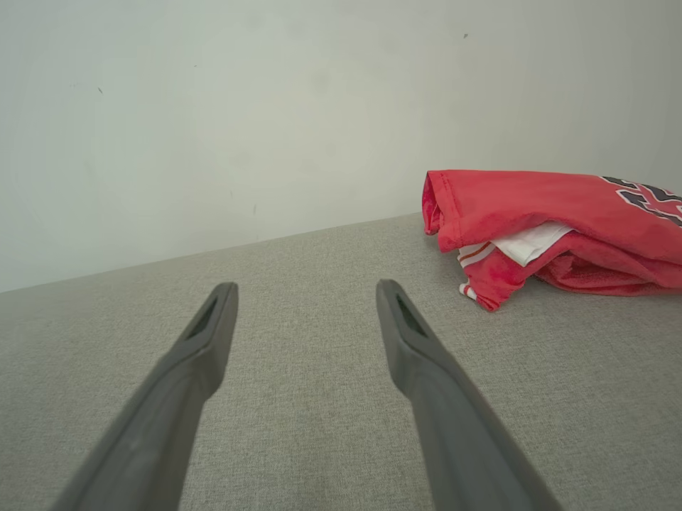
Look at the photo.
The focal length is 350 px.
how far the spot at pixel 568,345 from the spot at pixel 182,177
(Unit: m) 0.619
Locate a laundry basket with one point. Laundry basket not visible.
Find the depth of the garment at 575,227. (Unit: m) 0.262
